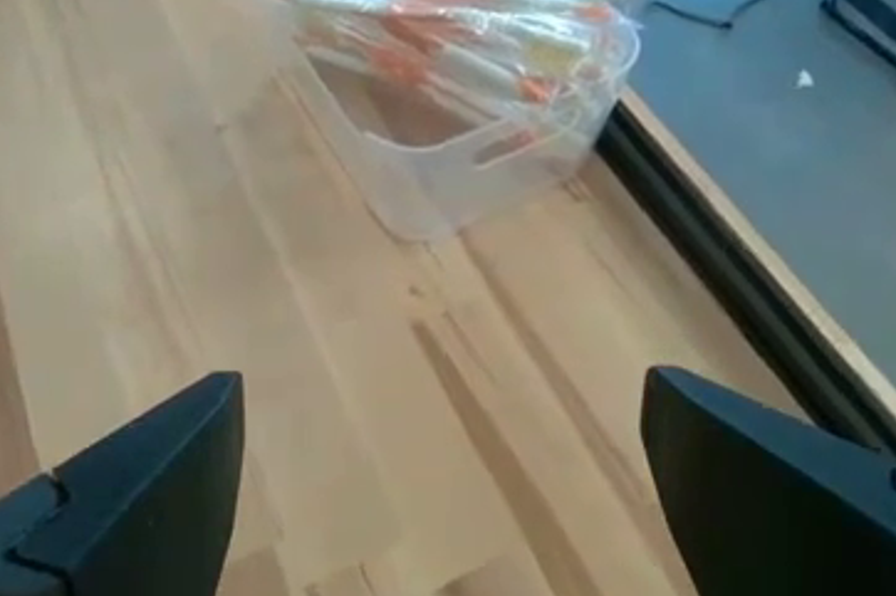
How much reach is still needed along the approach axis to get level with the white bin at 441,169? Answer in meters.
0.255 meters.

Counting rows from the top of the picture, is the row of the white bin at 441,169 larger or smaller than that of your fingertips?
Smaller.

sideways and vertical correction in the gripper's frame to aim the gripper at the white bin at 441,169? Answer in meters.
Right 0.016 meters, then down 0.033 meters.

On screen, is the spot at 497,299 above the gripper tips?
Yes.

